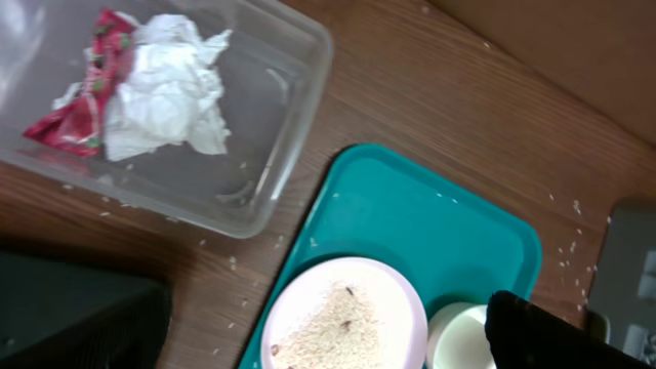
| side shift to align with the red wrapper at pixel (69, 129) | Left by 23 cm. |
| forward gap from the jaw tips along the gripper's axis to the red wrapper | 21 cm. |
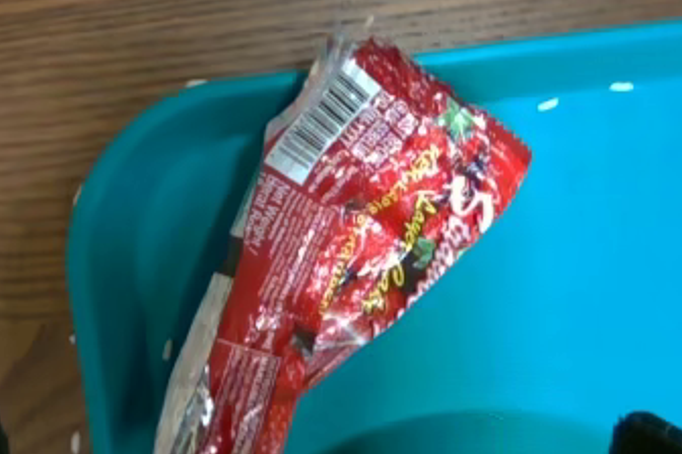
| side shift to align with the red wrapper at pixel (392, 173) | Right by 2 cm. |
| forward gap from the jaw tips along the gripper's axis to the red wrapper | 9 cm. |
